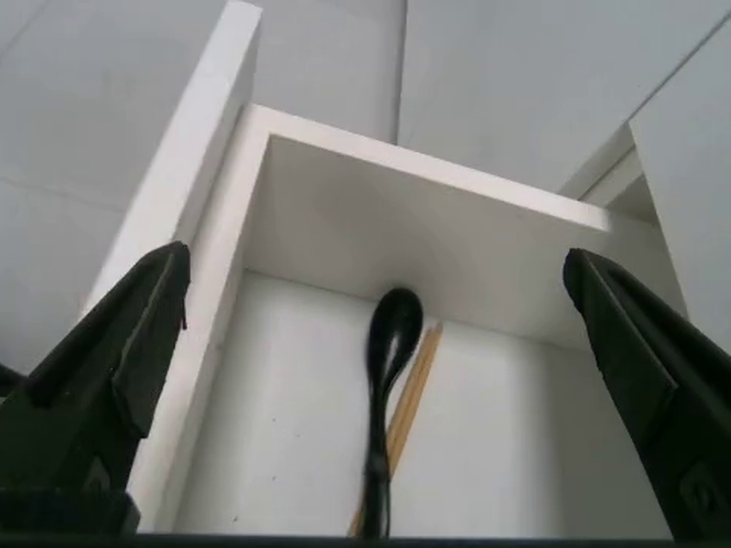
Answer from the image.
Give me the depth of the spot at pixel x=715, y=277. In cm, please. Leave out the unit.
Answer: 23
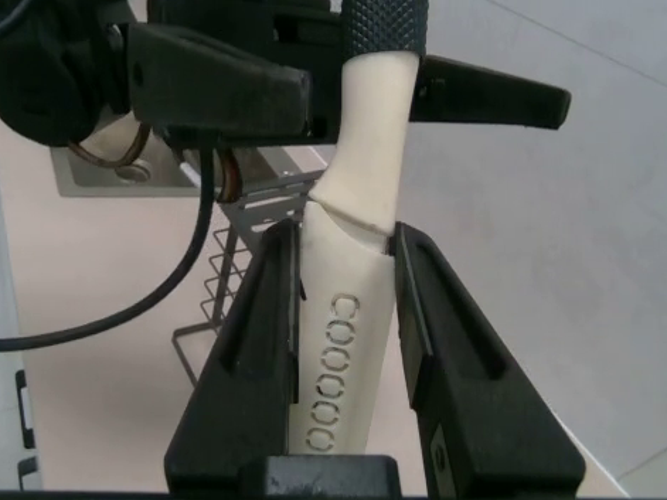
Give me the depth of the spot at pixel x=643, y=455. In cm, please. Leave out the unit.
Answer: 56
